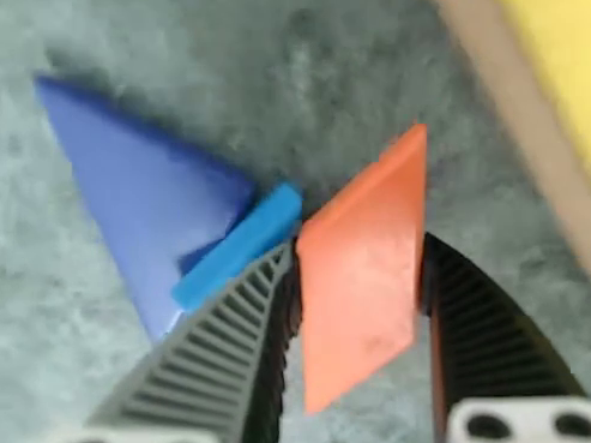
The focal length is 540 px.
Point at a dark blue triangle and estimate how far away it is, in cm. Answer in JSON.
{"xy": [133, 175], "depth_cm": 11.6}
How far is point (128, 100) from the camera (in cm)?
11.8
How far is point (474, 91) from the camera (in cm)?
12.1
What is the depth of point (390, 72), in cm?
11.8
